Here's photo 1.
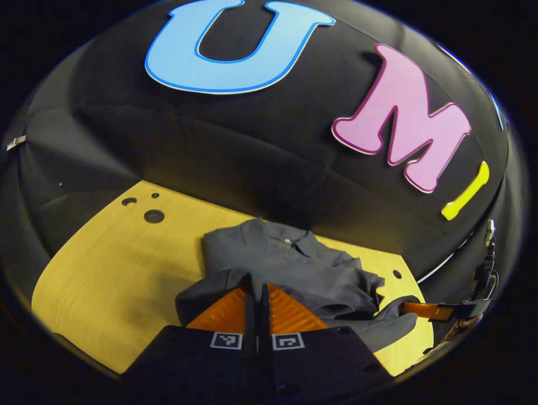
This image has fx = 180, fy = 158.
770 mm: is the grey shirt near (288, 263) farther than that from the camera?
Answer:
No
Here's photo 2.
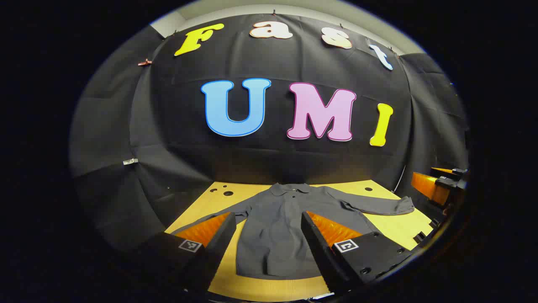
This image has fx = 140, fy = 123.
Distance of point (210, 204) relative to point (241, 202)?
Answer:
About 159 mm
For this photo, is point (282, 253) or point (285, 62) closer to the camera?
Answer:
Point (282, 253)
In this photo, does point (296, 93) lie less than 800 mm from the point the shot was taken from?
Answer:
Yes
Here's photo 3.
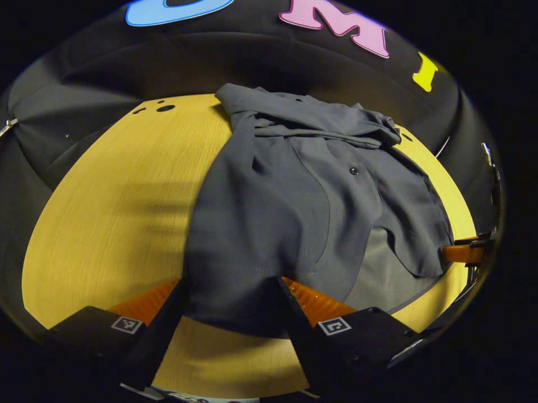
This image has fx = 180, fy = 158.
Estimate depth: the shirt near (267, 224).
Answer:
About 184 mm
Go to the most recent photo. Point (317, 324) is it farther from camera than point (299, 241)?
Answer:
No
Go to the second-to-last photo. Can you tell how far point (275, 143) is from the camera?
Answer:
About 653 mm
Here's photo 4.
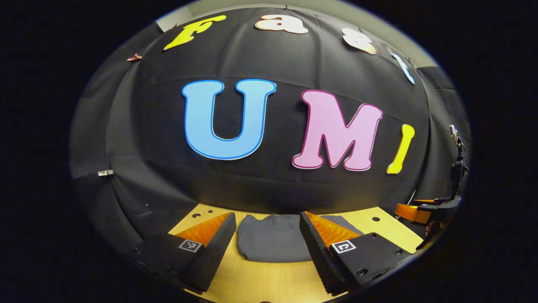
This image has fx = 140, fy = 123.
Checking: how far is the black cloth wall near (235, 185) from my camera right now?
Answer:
About 534 mm
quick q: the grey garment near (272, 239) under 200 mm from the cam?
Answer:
No
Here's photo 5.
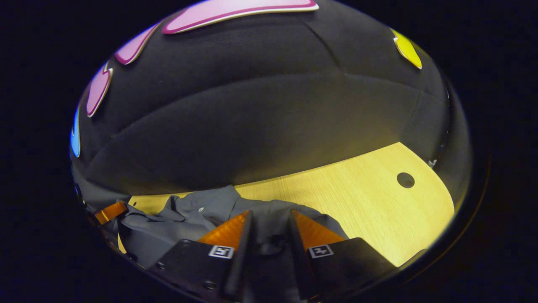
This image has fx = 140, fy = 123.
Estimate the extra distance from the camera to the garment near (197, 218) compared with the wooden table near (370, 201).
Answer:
About 39 mm
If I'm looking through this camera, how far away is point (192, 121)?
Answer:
About 139 mm
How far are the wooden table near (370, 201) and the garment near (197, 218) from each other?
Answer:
About 360 mm
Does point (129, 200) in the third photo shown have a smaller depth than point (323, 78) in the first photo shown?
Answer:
Yes
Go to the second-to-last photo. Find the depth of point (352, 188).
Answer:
About 523 mm
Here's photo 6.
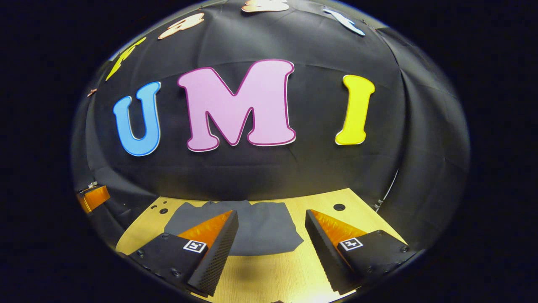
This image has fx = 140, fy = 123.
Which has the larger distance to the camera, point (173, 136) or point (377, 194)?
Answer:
Point (377, 194)
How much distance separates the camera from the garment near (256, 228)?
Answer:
About 408 mm
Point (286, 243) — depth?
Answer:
About 343 mm
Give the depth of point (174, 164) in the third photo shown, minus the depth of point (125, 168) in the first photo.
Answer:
-193 mm
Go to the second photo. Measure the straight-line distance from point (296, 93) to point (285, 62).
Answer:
About 178 mm
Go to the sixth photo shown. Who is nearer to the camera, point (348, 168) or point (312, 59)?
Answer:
Point (312, 59)
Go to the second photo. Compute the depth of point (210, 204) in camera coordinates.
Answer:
About 562 mm
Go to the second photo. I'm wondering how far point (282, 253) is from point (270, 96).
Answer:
About 675 mm
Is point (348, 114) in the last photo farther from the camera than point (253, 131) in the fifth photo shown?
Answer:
Yes
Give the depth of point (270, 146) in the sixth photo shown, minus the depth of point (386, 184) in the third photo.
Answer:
186 mm
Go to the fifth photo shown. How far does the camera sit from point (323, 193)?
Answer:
About 250 mm
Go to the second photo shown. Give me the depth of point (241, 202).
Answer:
About 571 mm
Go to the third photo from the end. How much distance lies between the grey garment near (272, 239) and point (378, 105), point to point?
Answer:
About 746 mm
